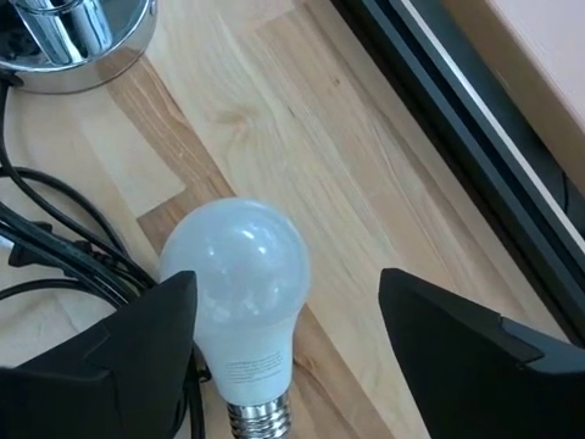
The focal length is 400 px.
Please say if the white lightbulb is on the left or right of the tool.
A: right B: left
B
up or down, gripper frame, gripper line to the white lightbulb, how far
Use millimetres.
down 15 millimetres
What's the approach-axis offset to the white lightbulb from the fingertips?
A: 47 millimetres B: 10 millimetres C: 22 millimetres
C
